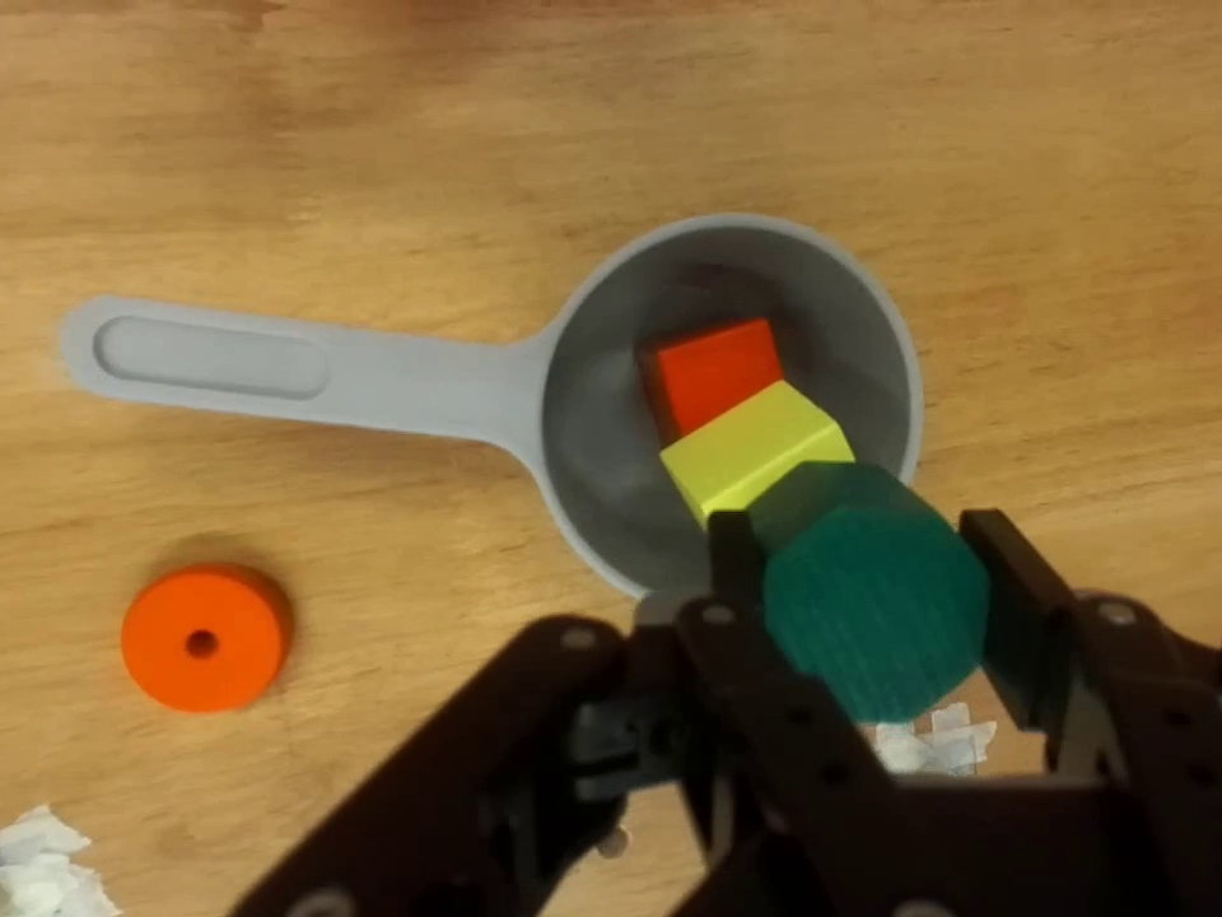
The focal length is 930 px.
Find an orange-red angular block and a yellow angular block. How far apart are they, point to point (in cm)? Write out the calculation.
Orange-red angular block: pixel (722, 371), depth ≈ 21.8 cm
Yellow angular block: pixel (758, 447), depth ≈ 19.9 cm
Difference across the image ≈ 1.9 cm
Depth difference = 21.8 − 19.9 = 1.9 cm
Distance = √(difference across the image² + depth difference²) = √(1.9² + 1.9²) = 2.7 cm
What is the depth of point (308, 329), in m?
0.176
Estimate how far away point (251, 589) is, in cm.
22.7
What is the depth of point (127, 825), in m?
0.238
